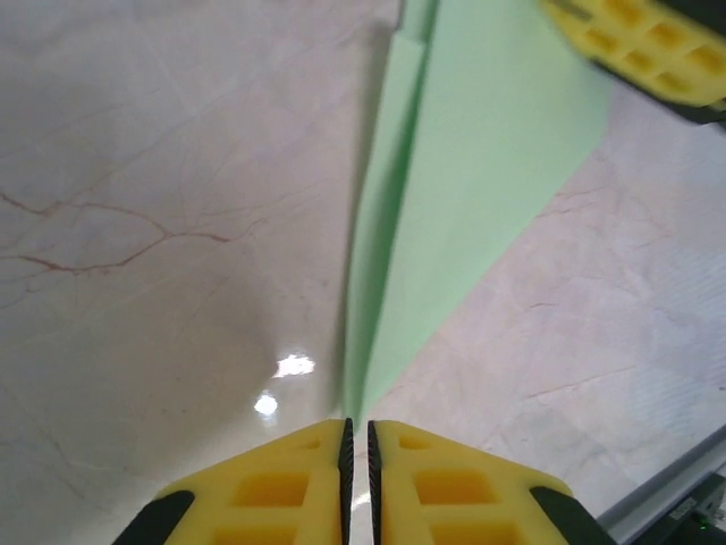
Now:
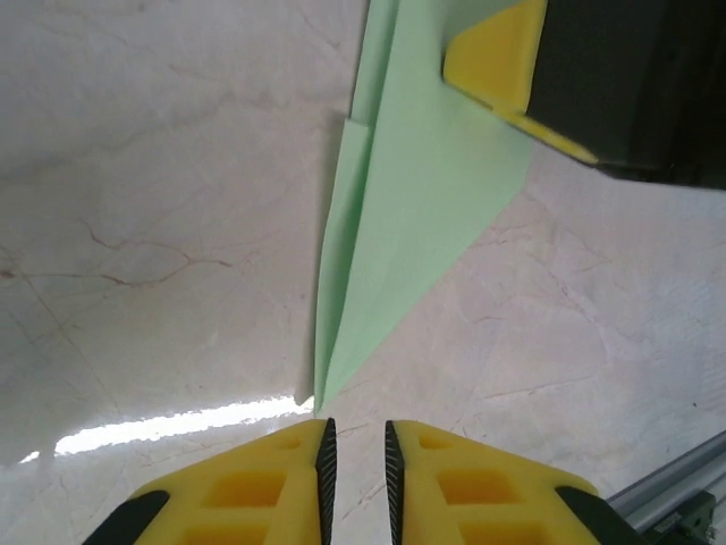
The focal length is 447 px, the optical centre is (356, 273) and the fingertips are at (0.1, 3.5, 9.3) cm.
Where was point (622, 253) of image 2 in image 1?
[682, 226]
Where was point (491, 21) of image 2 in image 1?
out of view
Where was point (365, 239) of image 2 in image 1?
[413, 204]
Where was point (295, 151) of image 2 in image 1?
[321, 74]
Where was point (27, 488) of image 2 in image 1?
out of view
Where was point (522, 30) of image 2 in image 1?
out of view
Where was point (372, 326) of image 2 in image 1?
[414, 319]
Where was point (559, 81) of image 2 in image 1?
out of view
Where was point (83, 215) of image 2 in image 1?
out of view
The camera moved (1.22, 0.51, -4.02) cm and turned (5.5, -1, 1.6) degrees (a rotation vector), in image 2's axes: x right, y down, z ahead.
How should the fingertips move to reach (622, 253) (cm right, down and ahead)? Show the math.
Match in image 1: (682, 226)
Lens distortion: small
Without the rotation = (682, 226) rotated by (-5.5, 1, -1.6) degrees = (691, 260)
Disparity in x = 691 - 622 = 69 px
Pixels from centre = 691 - 356 = 335 px
Depth = (focal length * move right - pixels from centre * move ahead) / disparity = (447 * 1.22 - 335 * (-4.02)) / 69 = (545.34 - (-1346.7)) / 69 = 1892.04 / 69 = 27.4 cm
Right of the camera: about 16.4 cm
Down from the camera: about -1.3 cm
From the fingertips = (right, down, depth) - fingertips = (16.4, -1.3, 27.4) - (0.1, 3.5, 9.3) = (16.3, -4.8, 18.1) cm
If I closed now, would that point be between the fingertips? no
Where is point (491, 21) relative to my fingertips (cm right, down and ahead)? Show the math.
Match in image 1: out of view, so can't triangulate
Depth by eye: about 14.5 cm
Right of the camera = (x - centre x) * depth / focal length = (491 - 356) * 14.5 / 447 = 4.4 cm
Down from the camera = (y - centre y) * depth / focal length = (21 - 273) * 14.5 / 447 = -8.2 cm
From the fingertips = (right, down, depth) - fingertips = (4.4, -8.2, 14.5) - (0.1, 3.5, 9.3) = (4.3, -11.7, 5.2) cm
If I closed now, would that point be between the fingertips? no
